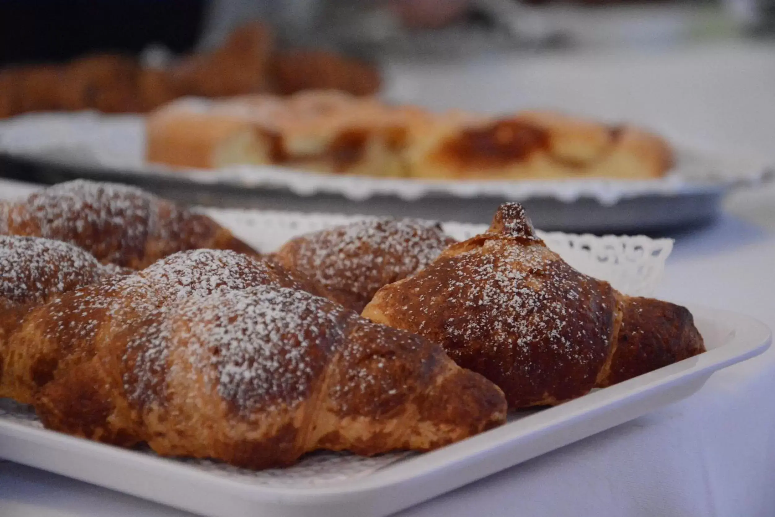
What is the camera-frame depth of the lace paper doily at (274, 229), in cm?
60.1
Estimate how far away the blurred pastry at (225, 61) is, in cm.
176.5
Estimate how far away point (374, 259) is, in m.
0.561
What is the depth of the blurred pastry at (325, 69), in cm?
194.8
